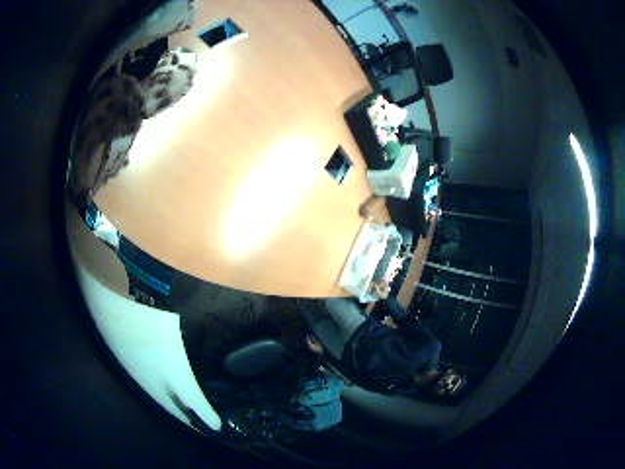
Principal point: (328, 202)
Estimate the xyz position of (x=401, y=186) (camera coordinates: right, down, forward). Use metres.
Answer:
(0.393, -0.072, 0.718)

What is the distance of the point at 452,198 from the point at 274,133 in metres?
4.07

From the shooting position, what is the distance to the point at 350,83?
685 mm

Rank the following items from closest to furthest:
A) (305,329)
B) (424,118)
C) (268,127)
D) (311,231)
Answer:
(268,127), (311,231), (305,329), (424,118)

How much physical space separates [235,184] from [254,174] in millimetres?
70

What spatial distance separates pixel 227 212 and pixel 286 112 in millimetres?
398

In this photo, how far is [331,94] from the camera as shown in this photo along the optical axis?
1.973 ft

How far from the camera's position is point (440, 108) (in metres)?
1.66

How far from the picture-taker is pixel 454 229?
10.216 ft

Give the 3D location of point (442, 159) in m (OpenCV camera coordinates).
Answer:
(1.088, -0.387, 1.114)

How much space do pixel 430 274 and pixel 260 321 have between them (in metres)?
4.33

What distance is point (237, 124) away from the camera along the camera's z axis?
0.37m

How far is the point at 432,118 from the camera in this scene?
1.85 meters

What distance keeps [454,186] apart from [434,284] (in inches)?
107.20

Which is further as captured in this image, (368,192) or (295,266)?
(368,192)

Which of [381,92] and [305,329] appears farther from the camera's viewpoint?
[305,329]

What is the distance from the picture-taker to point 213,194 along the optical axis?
1.146ft

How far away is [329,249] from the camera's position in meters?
0.70

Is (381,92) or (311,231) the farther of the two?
(381,92)

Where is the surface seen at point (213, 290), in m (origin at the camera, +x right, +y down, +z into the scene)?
(-0.991, 0.785, 0.912)

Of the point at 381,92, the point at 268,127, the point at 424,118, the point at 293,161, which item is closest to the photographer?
the point at 268,127

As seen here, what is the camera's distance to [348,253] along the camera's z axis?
82.3 centimetres

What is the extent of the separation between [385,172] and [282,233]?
23.96 inches
